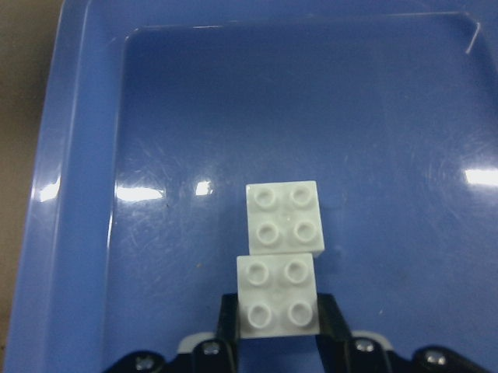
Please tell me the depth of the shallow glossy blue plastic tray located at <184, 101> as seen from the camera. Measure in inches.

I'd say 8.1in.

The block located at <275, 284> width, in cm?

Around 3.2cm across.

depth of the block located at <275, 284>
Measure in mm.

The block located at <275, 284> sits about 148mm away.

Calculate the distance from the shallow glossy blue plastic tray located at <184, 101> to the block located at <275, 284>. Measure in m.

0.115m

